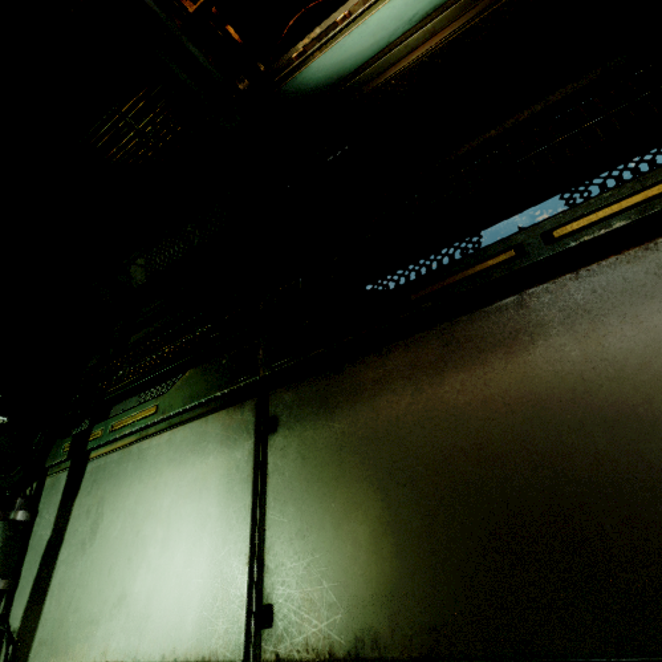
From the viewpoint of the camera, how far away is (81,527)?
338cm

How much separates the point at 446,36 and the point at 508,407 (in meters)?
2.50

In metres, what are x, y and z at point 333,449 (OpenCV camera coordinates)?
(0.01, 0.61, 2.31)

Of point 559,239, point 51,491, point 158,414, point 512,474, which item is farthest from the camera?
point 51,491

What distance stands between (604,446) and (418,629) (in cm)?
99

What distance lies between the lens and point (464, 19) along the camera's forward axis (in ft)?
8.79

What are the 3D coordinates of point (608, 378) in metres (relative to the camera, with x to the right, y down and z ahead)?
(1.08, 0.18, 1.70)

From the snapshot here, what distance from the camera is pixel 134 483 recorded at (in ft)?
10.6

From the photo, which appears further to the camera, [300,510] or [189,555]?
[189,555]

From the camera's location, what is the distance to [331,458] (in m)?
2.30

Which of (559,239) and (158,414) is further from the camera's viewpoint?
(158,414)

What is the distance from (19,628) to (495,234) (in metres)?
5.79

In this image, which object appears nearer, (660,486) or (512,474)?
(660,486)

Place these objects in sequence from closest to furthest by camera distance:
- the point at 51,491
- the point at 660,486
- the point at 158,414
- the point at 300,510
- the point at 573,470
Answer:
the point at 660,486 < the point at 573,470 < the point at 300,510 < the point at 158,414 < the point at 51,491

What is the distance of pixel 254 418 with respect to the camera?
2.77 m

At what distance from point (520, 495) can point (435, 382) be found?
60 centimetres

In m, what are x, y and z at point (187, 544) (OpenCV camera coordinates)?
(-0.86, 1.26, 2.64)

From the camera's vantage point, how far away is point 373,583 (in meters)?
1.91

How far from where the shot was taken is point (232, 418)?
2.89 meters

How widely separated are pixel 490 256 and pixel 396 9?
7.69ft

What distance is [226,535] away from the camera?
8.20 ft

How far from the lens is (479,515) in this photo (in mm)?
1774

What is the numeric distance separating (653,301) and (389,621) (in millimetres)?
1655
